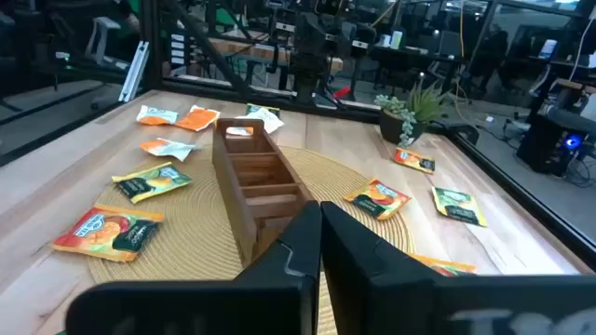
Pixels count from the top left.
Is the wooden tray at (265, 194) positioned to the left or right of the gripper in this frame? Answer in a sentence.
In the photo, the wooden tray is found to the left of the gripper.
Give me the depth of the wooden tray. Answer in m. Answer in a sentence.
Measured from the camera, the wooden tray is 0.333 m away.
